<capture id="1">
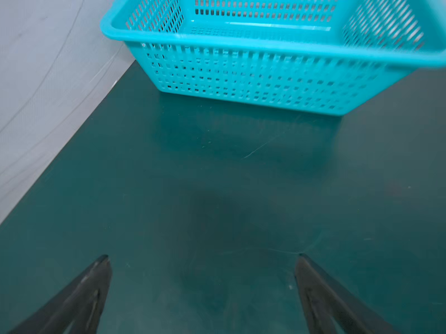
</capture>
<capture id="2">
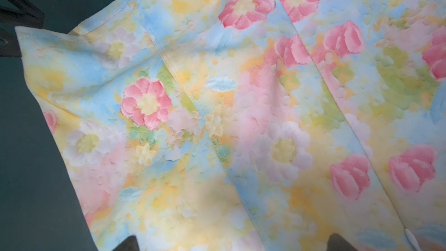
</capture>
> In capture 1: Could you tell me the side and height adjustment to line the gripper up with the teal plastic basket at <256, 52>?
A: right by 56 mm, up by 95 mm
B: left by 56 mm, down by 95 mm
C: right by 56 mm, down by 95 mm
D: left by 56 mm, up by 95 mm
A
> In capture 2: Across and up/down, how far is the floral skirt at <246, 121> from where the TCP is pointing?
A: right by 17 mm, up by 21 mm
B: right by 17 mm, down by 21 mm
A
